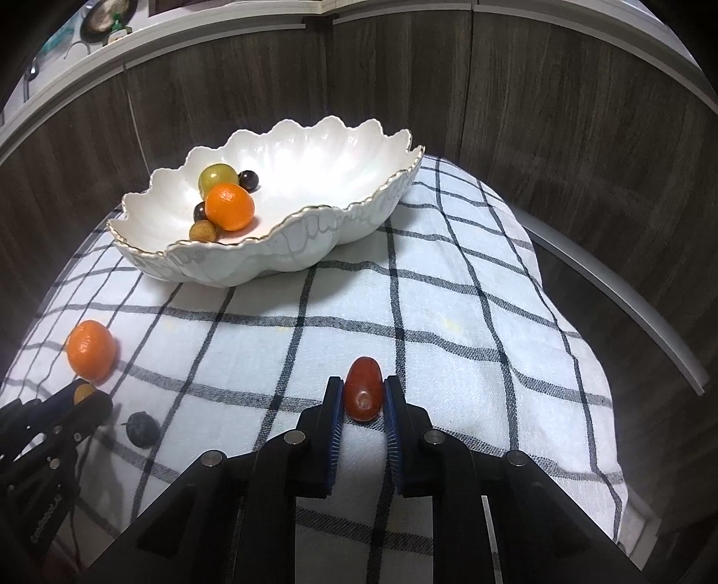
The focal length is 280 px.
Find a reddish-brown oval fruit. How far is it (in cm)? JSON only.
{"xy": [362, 384], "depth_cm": 11.6}
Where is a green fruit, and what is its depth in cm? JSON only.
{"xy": [213, 175], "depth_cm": 23.2}
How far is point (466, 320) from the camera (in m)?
0.157
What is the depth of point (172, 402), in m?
0.127
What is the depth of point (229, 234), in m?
0.220
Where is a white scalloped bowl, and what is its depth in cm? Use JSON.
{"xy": [332, 181], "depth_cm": 28.2}
